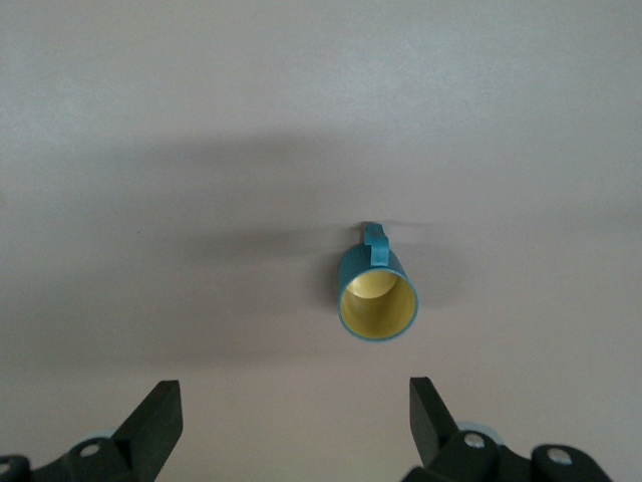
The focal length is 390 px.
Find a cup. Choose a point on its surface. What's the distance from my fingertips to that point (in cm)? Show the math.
Where the fingertips would meet: at (297, 384), depth ≈ 16.4 cm
Cup: at (377, 295), depth ≈ 49.1 cm
Forward = object depth - fingertip depth = 49.1 - 16.4 = 32.7 cm
Right of the fingertips ≈ 7.9 cm
Down from the fingertips ≈ 0.7 cm
Total distance = √(forward² + right² + down²) = √(32.7² + 7.9² + 0.7²) = 33.6 cm
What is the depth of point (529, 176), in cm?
43.9
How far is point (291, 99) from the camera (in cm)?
42.2
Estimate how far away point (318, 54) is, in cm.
40.7
